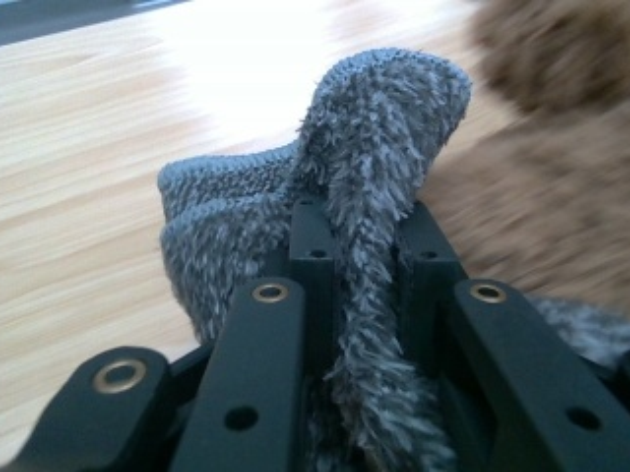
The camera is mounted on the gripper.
measured depth of point (x=396, y=181): 3.9 in
point (x=268, y=103) depth (from camera): 10.8 in
depth reading for point (x=571, y=447): 1.8 in
point (x=432, y=402) or point (x=406, y=158) nearer camera: Point (x=432, y=402)
point (x=134, y=301) range from camera: 7.9 in
range to point (x=337, y=294): 3.5 in
